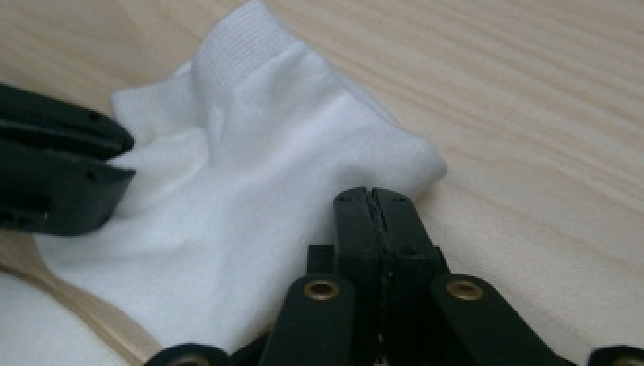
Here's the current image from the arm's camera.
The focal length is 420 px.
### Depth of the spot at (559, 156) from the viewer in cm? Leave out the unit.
12.2

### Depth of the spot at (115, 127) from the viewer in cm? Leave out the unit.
10.3

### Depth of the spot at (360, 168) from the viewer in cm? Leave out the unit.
9.3

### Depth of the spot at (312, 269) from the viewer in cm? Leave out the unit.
7.7

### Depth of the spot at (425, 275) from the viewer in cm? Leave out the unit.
6.9

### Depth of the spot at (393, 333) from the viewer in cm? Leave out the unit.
7.1

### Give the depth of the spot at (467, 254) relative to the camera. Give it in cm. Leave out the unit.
11.2

